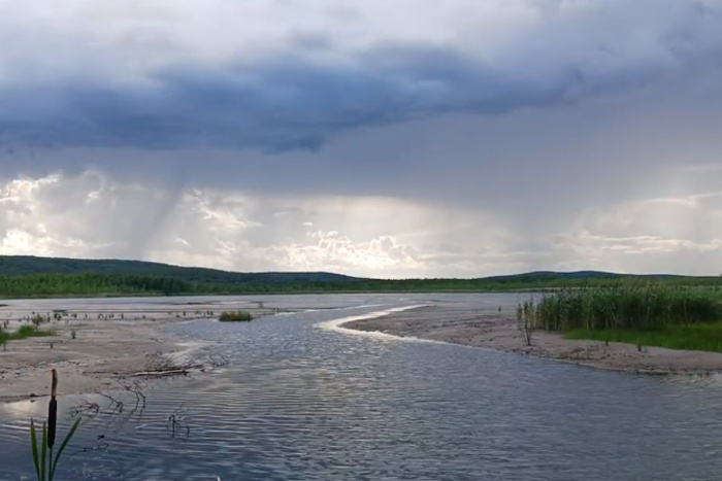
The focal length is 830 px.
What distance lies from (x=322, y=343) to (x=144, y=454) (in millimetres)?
25620

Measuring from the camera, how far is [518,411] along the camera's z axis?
67.6 feet

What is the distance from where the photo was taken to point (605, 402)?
2192 cm

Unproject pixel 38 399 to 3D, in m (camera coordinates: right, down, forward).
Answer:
(-8.76, 4.31, 22.67)

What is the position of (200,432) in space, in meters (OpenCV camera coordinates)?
(-3.50, 4.19, 18.23)

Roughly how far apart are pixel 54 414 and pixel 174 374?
21080 mm

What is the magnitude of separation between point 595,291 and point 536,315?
4390mm

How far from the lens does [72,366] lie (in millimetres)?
30609

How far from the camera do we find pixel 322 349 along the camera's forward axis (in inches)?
1505

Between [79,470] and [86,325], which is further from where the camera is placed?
[86,325]

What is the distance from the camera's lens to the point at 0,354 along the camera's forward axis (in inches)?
1321

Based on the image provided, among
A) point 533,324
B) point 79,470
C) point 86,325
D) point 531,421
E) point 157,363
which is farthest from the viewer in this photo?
point 86,325

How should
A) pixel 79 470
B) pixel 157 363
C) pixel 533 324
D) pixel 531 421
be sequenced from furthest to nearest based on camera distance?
1. pixel 533 324
2. pixel 157 363
3. pixel 531 421
4. pixel 79 470

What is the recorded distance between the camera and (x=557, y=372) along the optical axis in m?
28.3

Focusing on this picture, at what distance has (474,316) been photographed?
62.4 m

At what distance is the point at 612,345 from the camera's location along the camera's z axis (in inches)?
1353

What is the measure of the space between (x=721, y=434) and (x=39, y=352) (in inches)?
1073

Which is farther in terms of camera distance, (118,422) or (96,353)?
(96,353)

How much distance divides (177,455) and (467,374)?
13.8m

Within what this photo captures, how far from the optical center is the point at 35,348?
3662cm

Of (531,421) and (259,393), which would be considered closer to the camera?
(531,421)

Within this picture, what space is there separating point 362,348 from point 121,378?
13834 millimetres

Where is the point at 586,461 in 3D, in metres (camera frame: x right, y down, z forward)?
(4.19, 4.12, 15.52)
